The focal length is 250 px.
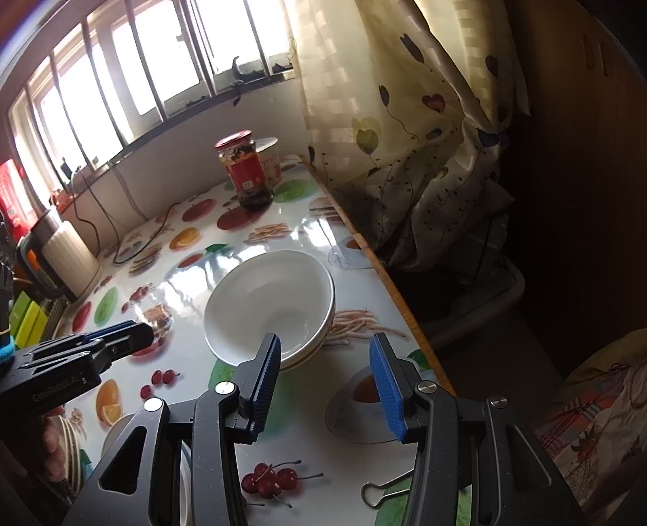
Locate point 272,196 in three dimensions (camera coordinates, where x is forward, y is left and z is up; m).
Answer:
(0.430, 0.091, 0.142)

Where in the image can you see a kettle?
[67,259]

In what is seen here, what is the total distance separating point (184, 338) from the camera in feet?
0.841

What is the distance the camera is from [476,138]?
1.088ft

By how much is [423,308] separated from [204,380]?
0.494 meters

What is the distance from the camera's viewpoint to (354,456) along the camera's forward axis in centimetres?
14.5

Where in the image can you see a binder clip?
(387,489)

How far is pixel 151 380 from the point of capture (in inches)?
8.75

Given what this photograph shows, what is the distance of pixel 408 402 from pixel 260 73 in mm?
691

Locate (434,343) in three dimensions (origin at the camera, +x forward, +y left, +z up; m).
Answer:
(0.525, -0.261, -0.159)

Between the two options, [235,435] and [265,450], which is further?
[265,450]

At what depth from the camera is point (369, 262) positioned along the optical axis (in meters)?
0.270

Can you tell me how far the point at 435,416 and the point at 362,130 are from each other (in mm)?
458

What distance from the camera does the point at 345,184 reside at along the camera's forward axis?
511 mm

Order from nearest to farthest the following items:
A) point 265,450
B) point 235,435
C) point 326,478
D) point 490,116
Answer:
1. point 235,435
2. point 326,478
3. point 265,450
4. point 490,116

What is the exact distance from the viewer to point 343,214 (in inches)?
13.72

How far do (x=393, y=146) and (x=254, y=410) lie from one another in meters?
0.464

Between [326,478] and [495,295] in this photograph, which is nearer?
[326,478]

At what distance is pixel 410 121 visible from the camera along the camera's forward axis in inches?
15.60
